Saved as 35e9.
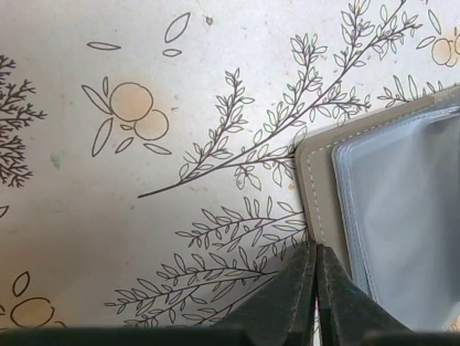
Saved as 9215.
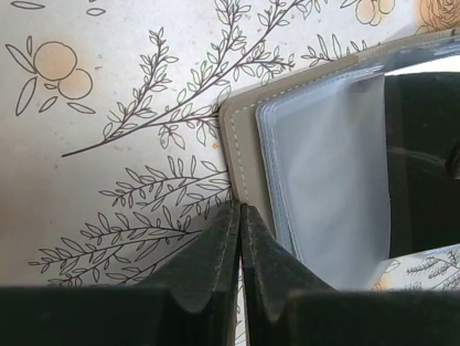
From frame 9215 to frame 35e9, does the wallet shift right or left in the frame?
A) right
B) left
A) right

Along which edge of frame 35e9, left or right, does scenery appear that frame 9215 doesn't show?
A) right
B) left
B) left

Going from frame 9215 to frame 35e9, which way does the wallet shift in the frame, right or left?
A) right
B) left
A) right

